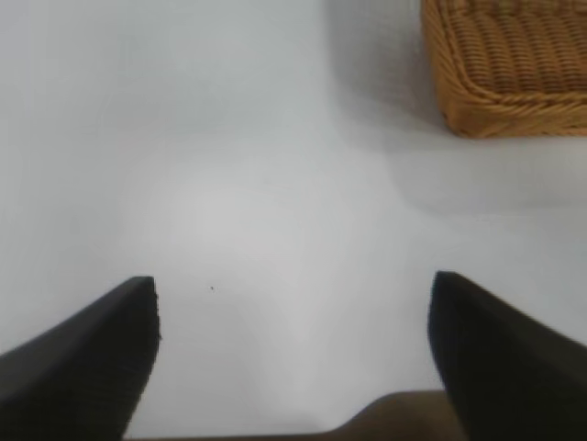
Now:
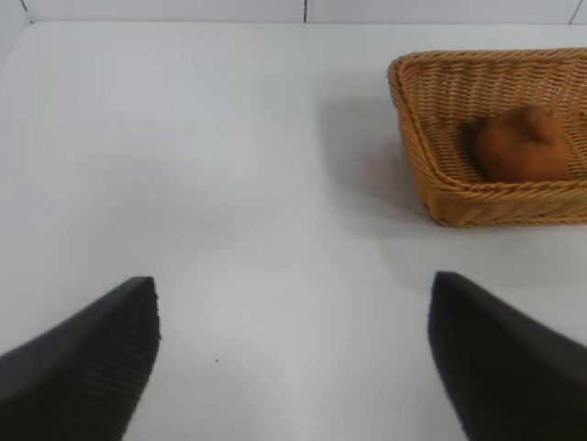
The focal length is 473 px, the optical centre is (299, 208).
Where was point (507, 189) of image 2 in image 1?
[546, 102]
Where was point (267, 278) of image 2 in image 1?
[264, 197]
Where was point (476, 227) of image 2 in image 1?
[499, 138]
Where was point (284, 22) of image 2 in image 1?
out of view
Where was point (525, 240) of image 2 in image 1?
[551, 153]
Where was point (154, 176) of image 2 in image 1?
[133, 74]
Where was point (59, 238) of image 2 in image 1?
[30, 148]
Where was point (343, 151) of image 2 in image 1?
[352, 43]
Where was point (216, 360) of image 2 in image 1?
[211, 286]
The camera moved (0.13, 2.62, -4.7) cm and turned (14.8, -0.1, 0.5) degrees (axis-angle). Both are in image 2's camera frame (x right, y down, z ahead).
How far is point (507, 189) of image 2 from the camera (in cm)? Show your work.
Same point in image 1: (546, 102)
Lens distortion: small
Corrected for the turn = (546, 102) rotated by (-14.8, 0.1, -0.5) degrees = (541, 224)
Parallax in y = 224 − 189 = 35 px
Pixels from centre = 224 − 208 = 16 px
Depth = (focal length × move down − pixels from centre × move ahead) ÷ parallax = (473 × 2.62 − 16 × (-4.7)) ÷ 35 = (1239.26 − (-75.2)) ÷ 35 = 1314.46 ÷ 35 = 37.6 cm
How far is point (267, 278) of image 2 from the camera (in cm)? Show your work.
Same point in image 1: (264, 197)
Lens distortion: small
Corrected for the turn = (264, 197) rotated by (-14.8, 0.1, -0.5) degrees = (264, 322)
Parallax in y = 322 − 278 = 44 px
Pixels from centre = 322 − 208 = 114 px
Depth = (focal length × move down − pixels from centre × move ahead) ÷ parallax = (473 × 2.62 − 114 × (-4.7)) ÷ 44 = (1239.26 − (-535.8)) ÷ 44 = 1775.06 ÷ 44 = 40.3 cm
